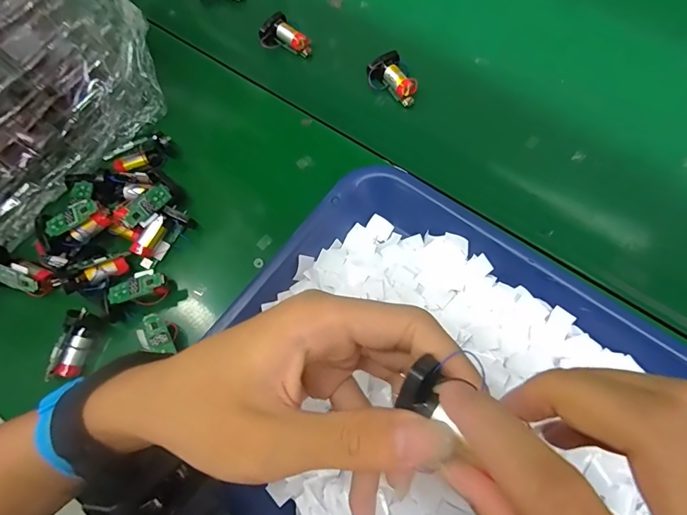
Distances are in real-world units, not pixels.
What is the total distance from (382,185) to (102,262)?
225 mm

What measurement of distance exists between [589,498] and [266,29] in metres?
0.45

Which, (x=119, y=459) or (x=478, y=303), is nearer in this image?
(x=119, y=459)

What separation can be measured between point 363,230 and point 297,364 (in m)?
0.19

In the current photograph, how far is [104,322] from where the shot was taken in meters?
0.33

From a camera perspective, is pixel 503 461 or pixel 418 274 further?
pixel 418 274

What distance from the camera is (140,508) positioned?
0.631 feet

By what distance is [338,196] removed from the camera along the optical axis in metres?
0.32

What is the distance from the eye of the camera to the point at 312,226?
0.32 m

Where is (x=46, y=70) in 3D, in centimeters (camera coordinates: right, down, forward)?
(-20.6, -13.1, 30.3)

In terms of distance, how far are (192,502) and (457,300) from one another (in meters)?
0.20

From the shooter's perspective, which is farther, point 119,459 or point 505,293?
point 505,293

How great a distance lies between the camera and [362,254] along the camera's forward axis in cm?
32.6

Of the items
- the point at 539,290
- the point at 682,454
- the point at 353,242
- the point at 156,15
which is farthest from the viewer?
the point at 156,15

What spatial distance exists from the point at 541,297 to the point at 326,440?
216 millimetres

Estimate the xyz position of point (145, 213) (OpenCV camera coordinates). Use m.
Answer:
(-0.152, -0.034, 0.330)

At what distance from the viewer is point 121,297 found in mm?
323

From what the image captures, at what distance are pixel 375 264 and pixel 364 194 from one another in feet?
0.18

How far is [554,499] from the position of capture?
3.99 inches

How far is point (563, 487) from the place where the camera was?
102 millimetres

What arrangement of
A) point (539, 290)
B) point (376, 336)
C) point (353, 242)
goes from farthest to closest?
point (353, 242) → point (539, 290) → point (376, 336)

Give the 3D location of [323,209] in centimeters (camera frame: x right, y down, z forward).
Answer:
(-1.4, -3.7, 32.1)

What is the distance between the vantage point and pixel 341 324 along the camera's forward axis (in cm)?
15.6
